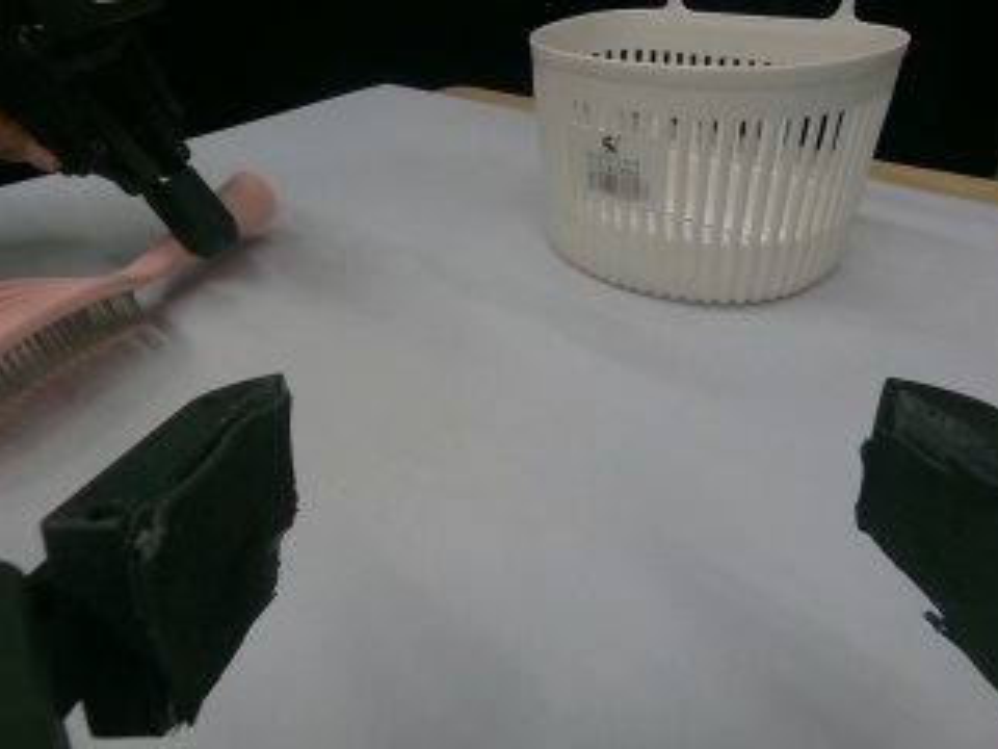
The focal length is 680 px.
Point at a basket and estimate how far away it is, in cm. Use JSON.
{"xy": [712, 110], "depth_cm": 24.8}
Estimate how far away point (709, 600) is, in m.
0.18
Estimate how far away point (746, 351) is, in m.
0.27
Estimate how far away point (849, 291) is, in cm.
30.6
